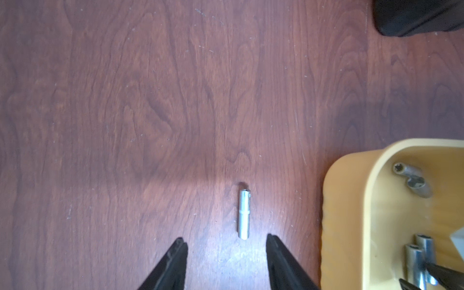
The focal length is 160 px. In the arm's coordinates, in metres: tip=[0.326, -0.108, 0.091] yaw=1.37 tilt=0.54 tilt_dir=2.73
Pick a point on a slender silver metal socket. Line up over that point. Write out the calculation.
Slender silver metal socket: pixel (245, 194)
Spot straight below the gripper: (220, 201)
Offset right in the picture ≈ 0.025 m
Offset up in the picture ≈ 0.008 m
Picture right, in the arm's axes = (cos(yaw), sin(yaw)) = (cos(1.37), sin(1.37)) = (0.199, 0.980)
Picture up, in the arm's axes = (-sin(yaw), cos(yaw)) = (-0.980, 0.199)
Move = offset right · picture right + offset up · picture up = 0.025 · (0.199, 0.980) + 0.008 · (-0.980, 0.199) = (-0.003, 0.026) m
Goal = tip + move = (0.326, -0.108) + (-0.003, 0.026) = (0.323, -0.082) m
Distance to move = √((-0.003)² + 0.026²) = 0.026 m
Lined up before moving (within 0.02 m)? 0.026 ≥ 0.02, so no
